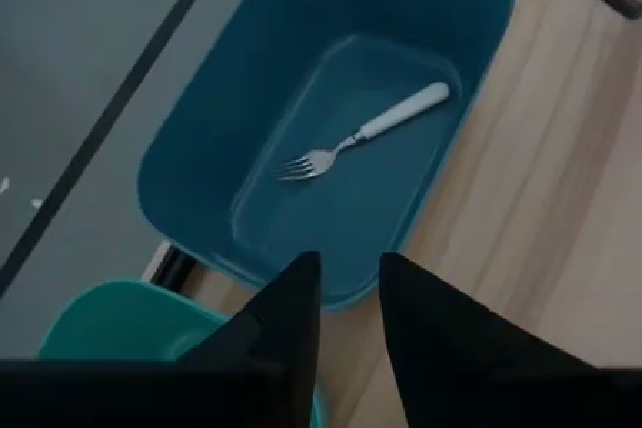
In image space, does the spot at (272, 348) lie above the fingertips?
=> no
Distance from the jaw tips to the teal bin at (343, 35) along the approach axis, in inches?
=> 14.7in
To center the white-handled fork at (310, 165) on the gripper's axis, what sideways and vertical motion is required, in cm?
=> left: 1.6cm and down: 5.8cm
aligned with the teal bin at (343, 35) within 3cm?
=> no
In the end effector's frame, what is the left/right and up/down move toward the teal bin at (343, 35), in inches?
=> right: 0.6in and up: 2.0in
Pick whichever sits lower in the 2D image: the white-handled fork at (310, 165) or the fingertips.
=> the fingertips
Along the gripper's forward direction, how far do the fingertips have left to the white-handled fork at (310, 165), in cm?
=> 30.1cm
